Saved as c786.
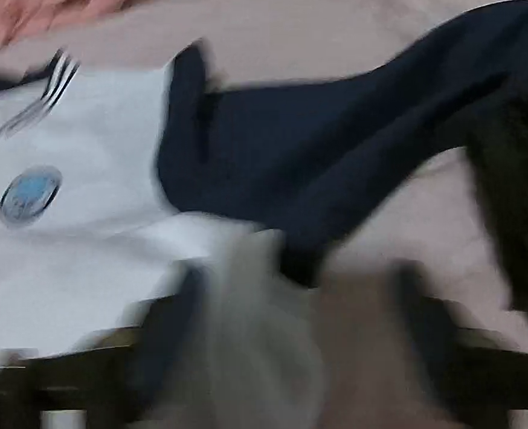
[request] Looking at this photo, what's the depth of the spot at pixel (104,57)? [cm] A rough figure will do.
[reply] 42
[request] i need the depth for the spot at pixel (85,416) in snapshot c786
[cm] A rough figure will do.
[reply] 6
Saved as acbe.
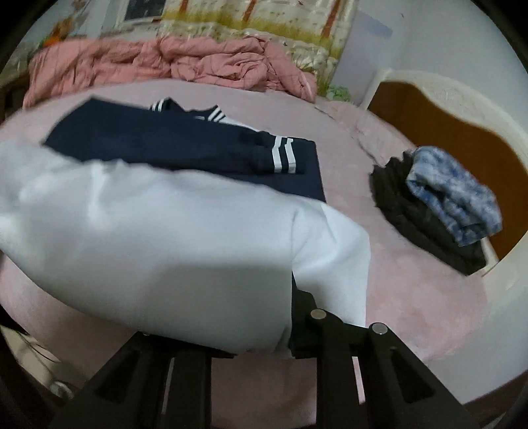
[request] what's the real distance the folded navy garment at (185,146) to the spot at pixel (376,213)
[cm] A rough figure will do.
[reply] 33
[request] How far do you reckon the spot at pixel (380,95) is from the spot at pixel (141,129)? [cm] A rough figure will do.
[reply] 143
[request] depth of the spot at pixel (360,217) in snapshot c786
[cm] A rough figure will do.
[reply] 23
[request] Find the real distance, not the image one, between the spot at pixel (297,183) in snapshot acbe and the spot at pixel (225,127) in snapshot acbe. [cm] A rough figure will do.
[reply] 14
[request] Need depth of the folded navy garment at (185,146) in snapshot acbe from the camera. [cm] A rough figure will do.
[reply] 25
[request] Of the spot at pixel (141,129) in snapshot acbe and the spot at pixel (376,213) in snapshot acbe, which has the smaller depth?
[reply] spot at pixel (141,129) in snapshot acbe
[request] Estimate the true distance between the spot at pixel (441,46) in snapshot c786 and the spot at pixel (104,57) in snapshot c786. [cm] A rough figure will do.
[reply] 40
